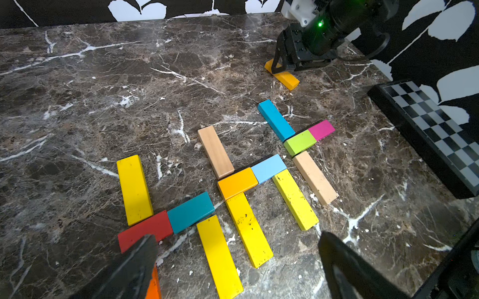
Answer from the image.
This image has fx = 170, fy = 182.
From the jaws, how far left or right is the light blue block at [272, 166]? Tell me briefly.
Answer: Looks like 6.4 centimetres to the right.
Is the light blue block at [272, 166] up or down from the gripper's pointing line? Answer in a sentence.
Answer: Shift down.
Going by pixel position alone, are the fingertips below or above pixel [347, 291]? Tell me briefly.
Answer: In the picture, the fingertips are above pixel [347, 291].
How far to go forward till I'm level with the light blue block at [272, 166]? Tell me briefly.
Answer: Around 18.1 centimetres to go.
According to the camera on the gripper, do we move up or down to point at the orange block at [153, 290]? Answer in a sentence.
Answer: Move the hand down.
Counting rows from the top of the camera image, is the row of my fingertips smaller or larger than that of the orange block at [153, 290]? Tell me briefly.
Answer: The row number is smaller for the fingertips.
